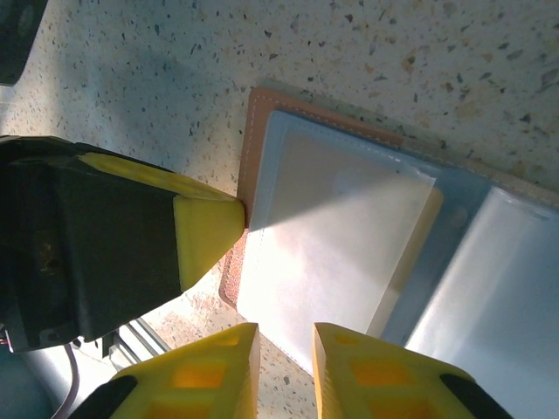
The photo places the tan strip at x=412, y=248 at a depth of 9.9 centimeters.
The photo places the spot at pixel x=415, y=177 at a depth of 9.4 centimeters.
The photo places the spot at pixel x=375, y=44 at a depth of 9.9 centimeters.
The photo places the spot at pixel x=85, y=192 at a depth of 9.8 centimeters.
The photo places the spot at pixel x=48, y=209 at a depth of 10.1 centimeters.
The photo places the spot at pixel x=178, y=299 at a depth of 21.1 centimeters.
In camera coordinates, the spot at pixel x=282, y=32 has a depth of 11.6 centimeters.
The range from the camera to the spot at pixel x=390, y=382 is 7.1 centimeters.
